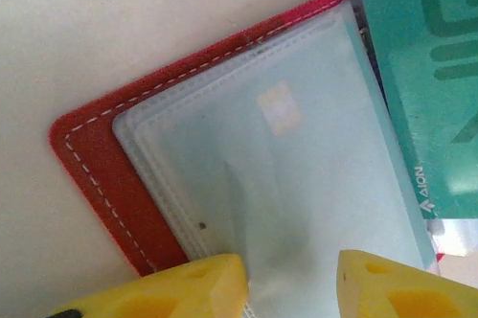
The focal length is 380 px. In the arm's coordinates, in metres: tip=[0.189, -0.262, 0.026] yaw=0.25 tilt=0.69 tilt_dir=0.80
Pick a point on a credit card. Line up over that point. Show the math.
Credit card: at (468, 62)
Where the gripper would land: (277, 264)
Error right in the picture ≈ 0.041 m
Error up in the picture ≈ 0.050 m
Picture right, in the arm's axes = (cos(yaw), sin(yaw)) = (cos(0.25), sin(0.25)) = (0.969, 0.247)
Picture up, in the arm's axes = (-sin(yaw), cos(yaw)) = (-0.247, 0.969)
Move = error right × picture right + error up × picture up = 0.041 × (0.969, 0.247) + 0.050 × (-0.247, 0.969) = (0.027, 0.059) m
Target = tip + move = (0.189, -0.262) + (0.027, 0.059) = (0.216, -0.203) m
Length of the move = √(0.027² + 0.059²) = 0.065 m
Already lined up (within 0.02 m)? 0.065 ≥ 0.02, so no
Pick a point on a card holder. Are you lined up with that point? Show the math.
Card holder: at (95, 163)
Where the gripper would land: (277, 264)
Error right in the picture ≈ -0.039 m
Error up in the picture ≈ 0.030 m
Picture right, in the arm's axes = (cos(yaw), sin(yaw)) = (cos(0.25), sin(0.25)) = (0.969, 0.247)
Picture up, in the arm's axes = (-sin(yaw), cos(yaw)) = (-0.247, 0.969)
Move = error right × picture right + error up × picture up = -0.039 × (0.969, 0.247) + 0.030 × (-0.247, 0.969) = (-0.045, 0.019) m
Target = tip + move = (0.189, -0.262) + (-0.045, 0.019) = (0.144, -0.243) m
Length of the move = √((-0.045)² + 0.019²) = 0.049 m
Lined up (within 0.02 m)? 0.049 ≥ 0.02, so no
